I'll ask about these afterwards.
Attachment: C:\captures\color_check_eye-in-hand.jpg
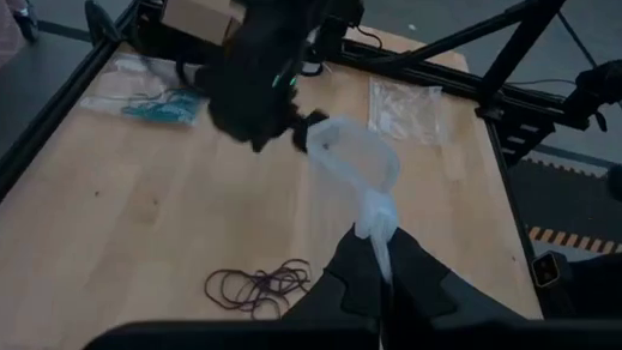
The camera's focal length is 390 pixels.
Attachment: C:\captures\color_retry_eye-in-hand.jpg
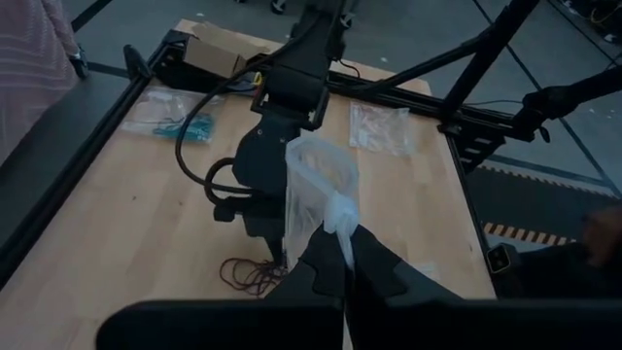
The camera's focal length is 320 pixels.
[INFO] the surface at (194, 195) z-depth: 0.528 m.
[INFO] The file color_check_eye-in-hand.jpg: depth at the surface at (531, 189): 1.759 m.
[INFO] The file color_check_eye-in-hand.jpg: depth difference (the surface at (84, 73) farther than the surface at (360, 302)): 0.552 m.
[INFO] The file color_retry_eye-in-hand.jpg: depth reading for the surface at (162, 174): 0.538 m.
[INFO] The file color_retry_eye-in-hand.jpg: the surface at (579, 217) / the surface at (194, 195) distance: 2.232 m.
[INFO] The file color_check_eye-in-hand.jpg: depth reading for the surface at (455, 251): 0.573 m.
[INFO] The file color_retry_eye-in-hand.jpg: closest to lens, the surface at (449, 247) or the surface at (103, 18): The surface at (449, 247).
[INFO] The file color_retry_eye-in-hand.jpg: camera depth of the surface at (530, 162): 2.137 m.
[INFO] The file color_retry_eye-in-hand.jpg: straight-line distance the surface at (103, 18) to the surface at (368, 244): 2.579 m.
